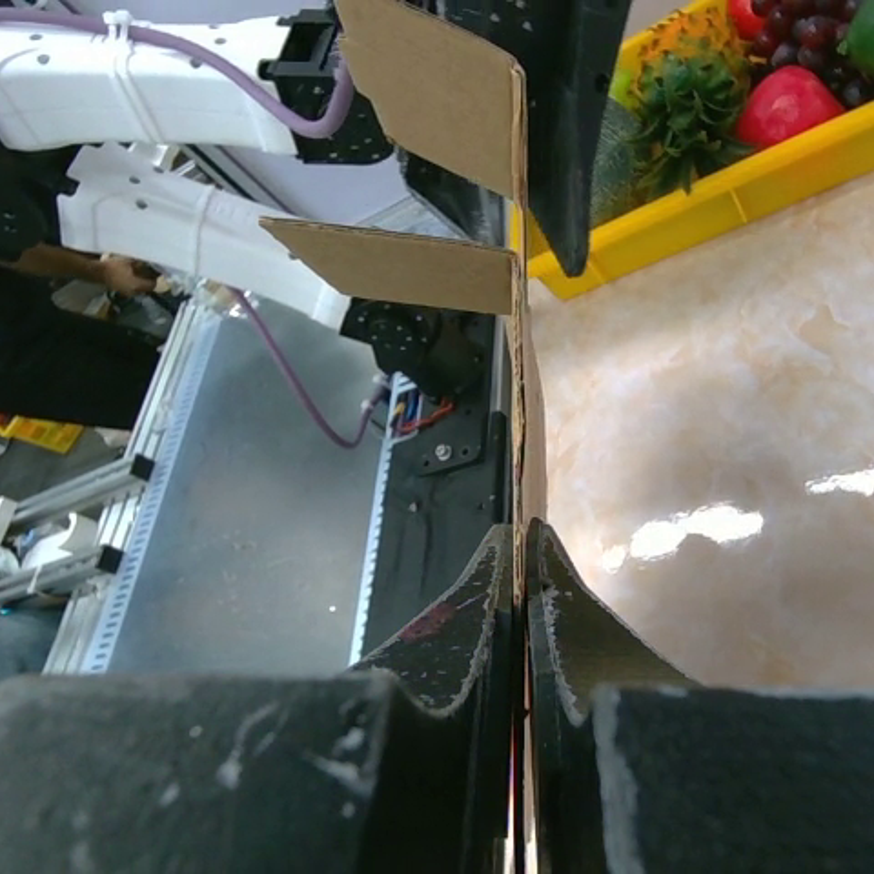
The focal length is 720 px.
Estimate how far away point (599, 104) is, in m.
0.294
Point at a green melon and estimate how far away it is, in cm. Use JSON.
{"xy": [612, 173], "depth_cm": 55.4}
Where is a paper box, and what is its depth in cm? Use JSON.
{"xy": [447, 91], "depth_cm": 17.2}
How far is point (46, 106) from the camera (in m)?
0.391
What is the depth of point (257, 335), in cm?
89.8
